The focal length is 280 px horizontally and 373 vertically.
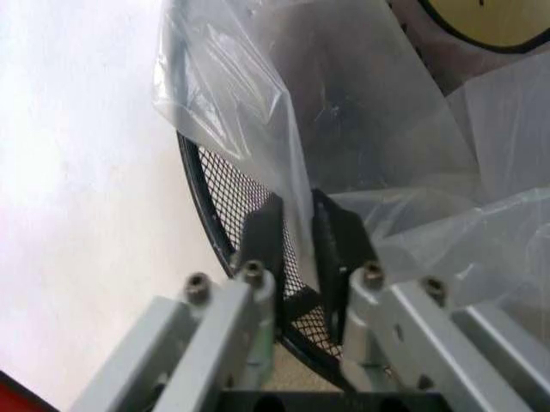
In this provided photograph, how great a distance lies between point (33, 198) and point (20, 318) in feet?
0.65

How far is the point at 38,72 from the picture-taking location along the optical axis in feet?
1.16

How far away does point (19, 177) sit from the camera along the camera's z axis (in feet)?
1.31

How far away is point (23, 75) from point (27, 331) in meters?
0.36

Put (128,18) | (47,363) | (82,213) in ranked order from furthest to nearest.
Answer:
(47,363)
(82,213)
(128,18)

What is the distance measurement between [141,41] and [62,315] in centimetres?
40.3

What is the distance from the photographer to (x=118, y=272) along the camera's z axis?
0.49m

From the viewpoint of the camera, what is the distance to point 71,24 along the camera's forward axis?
1.113ft

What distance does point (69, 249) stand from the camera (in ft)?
1.49

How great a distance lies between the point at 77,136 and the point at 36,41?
0.10 m

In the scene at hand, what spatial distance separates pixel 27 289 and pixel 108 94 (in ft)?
1.02

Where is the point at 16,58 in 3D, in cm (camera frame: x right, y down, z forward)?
(-32.0, -14.2, 34.3)

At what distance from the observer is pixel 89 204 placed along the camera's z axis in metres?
0.43

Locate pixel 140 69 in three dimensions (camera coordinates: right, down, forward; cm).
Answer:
(-17.8, -14.2, 37.0)

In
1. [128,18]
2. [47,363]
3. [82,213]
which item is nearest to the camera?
[128,18]

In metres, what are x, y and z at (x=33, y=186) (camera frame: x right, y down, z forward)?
(-0.354, -0.026, 0.407)

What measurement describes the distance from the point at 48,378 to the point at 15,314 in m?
0.14

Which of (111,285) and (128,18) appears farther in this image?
(111,285)

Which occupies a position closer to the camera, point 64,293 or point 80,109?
point 80,109

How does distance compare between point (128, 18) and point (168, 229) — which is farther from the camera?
point (168, 229)

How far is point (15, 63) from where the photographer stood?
345 millimetres

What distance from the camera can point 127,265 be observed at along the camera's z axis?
48.4 cm

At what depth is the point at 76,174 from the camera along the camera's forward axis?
410mm
